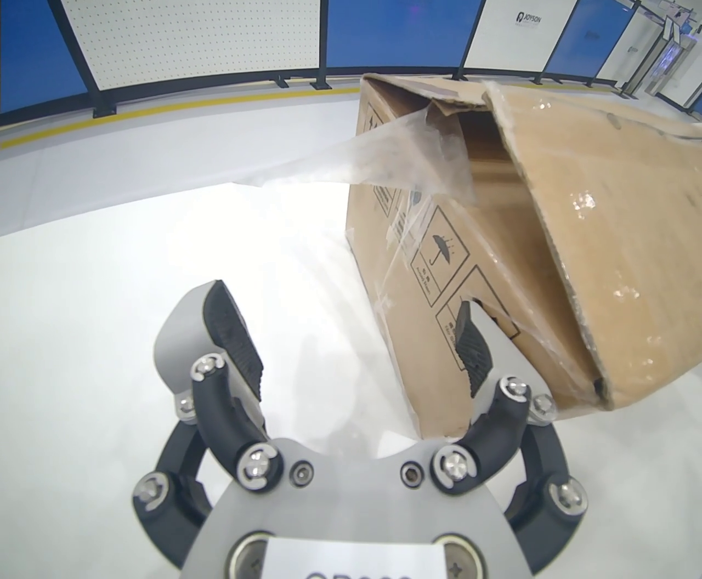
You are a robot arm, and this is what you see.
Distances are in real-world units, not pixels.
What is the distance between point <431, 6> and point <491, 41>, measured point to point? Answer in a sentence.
The actual distance between point <431, 6> and point <491, 41> is close to 852 millimeters.
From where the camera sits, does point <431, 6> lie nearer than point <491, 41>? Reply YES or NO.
YES
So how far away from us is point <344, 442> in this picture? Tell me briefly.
Point <344, 442> has a depth from the camera of 199 millimeters.
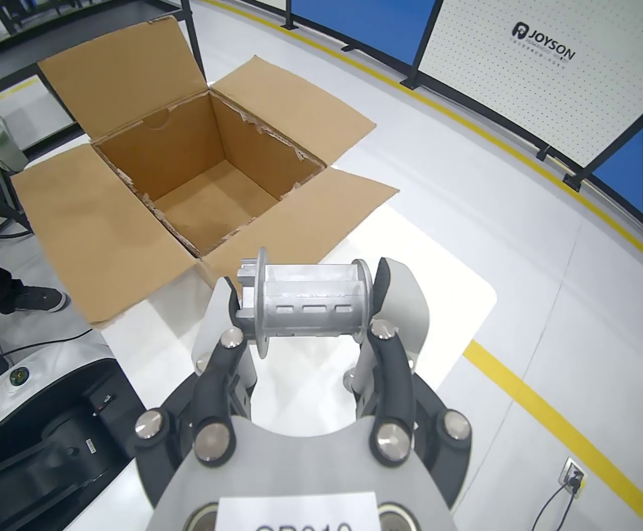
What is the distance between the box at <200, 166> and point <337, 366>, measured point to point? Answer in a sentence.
The actual distance between the box at <200, 166> and point <337, 366> is close to 514 millimeters.
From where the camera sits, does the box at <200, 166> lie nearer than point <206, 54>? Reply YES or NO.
YES
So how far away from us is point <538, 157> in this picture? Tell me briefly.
Point <538, 157> has a depth from the camera of 1722 millimeters.
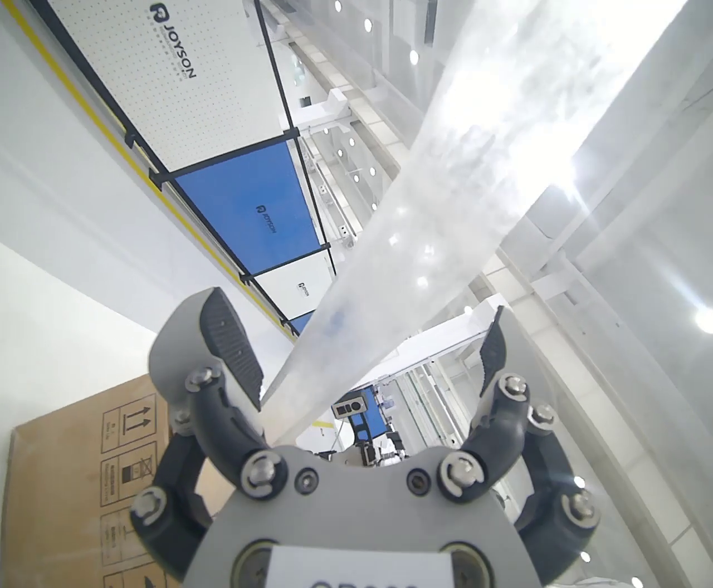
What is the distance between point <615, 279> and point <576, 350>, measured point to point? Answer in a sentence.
The actual distance between point <615, 279> and point <576, 350> is close to 2118 millimeters.
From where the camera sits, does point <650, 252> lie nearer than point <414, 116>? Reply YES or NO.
YES
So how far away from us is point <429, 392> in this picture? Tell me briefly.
Point <429, 392> has a depth from the camera of 8646 millimeters.
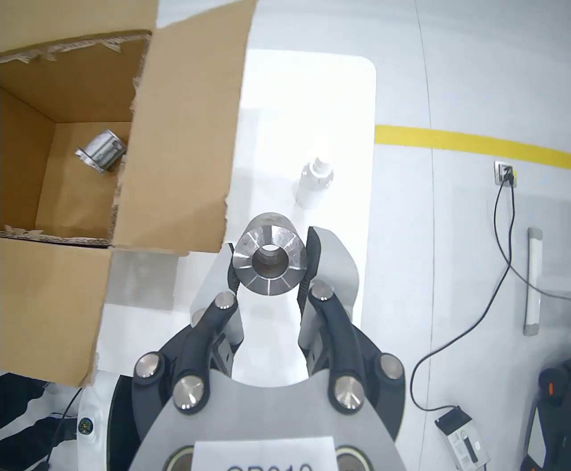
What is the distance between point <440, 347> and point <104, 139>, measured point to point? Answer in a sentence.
The actual distance between point <440, 347> and point <104, 139> is close to 1194 millimeters.
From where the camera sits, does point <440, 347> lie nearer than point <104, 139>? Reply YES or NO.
NO
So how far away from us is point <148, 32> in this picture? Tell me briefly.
Point <148, 32> has a depth from the camera of 210 millimeters.
